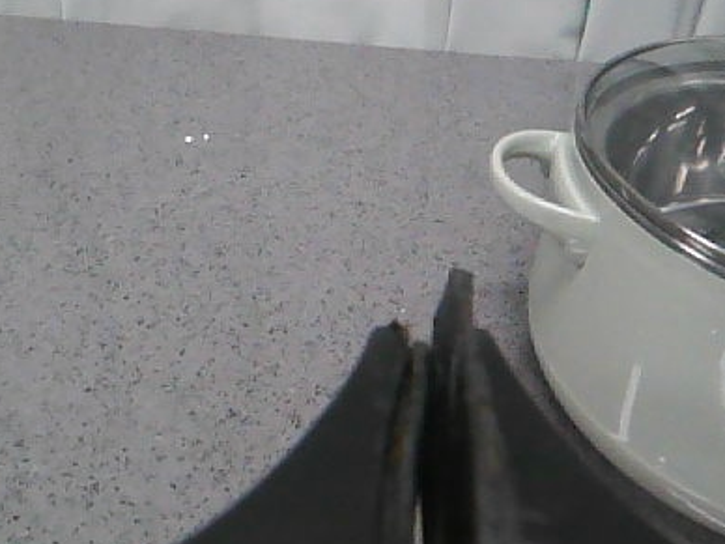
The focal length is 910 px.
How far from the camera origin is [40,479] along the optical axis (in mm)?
400

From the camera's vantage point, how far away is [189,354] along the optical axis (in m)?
0.461

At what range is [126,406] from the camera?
1.421 feet

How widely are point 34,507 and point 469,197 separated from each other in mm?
313

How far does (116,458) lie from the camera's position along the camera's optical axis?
409 millimetres

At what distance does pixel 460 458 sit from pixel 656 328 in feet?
0.853

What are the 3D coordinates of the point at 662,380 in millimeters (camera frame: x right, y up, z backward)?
(114, -41, -345)

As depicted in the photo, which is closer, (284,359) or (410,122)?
(284,359)

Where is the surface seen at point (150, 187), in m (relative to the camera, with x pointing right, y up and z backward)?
(-0.130, 0.052, -0.575)

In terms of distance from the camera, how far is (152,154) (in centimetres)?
60.7

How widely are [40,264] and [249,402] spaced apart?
154 mm

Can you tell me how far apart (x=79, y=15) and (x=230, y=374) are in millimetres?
435

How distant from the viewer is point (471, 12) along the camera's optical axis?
0.747m

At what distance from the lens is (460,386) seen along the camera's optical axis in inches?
4.27

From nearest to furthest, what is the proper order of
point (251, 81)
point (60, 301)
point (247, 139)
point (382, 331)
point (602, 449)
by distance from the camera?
point (382, 331) → point (602, 449) → point (60, 301) → point (247, 139) → point (251, 81)

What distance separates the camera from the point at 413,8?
2.457 ft

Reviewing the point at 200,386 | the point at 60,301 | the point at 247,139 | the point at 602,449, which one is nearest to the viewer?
the point at 602,449

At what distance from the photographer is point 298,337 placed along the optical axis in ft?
1.555

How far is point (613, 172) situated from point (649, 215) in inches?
1.05

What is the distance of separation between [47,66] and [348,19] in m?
0.238

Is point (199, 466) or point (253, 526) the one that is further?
point (199, 466)

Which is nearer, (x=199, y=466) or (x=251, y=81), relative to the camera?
(x=199, y=466)

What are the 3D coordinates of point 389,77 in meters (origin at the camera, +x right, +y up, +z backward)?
(0.021, 0.155, -0.722)
